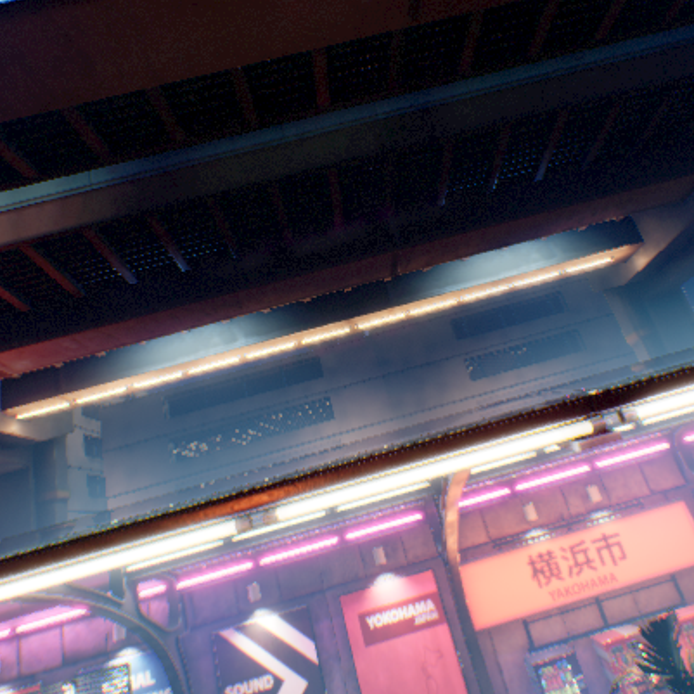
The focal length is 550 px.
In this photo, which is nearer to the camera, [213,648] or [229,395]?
[213,648]

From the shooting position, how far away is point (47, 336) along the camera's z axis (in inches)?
700

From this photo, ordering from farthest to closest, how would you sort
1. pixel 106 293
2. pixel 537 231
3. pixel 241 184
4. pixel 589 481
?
pixel 537 231, pixel 106 293, pixel 589 481, pixel 241 184

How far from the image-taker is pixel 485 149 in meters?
16.9

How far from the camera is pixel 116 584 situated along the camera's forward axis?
12.3 meters

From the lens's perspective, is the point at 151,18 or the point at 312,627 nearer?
the point at 151,18

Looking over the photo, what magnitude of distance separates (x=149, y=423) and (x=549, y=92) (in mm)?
32786

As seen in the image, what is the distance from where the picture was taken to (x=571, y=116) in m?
16.2

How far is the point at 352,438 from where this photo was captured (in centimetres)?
3781

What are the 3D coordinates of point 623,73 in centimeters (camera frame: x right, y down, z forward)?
(817, -810, 1554)

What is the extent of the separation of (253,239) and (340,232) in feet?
9.47

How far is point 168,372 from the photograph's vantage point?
2374cm

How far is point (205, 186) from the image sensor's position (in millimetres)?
15108

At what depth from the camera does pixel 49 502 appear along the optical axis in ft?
86.9

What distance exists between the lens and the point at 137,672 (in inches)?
617

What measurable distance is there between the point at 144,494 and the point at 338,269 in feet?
85.8

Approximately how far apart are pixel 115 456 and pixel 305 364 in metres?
14.1

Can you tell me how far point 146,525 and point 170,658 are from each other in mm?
12542

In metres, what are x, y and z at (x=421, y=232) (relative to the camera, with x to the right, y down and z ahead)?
(2.49, -3.90, 18.20)

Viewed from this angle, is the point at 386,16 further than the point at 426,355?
No

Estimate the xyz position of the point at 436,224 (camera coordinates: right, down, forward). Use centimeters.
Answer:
(303, -420, 1826)

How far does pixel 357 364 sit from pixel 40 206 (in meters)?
26.2

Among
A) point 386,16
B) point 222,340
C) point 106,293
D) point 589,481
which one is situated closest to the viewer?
point 386,16
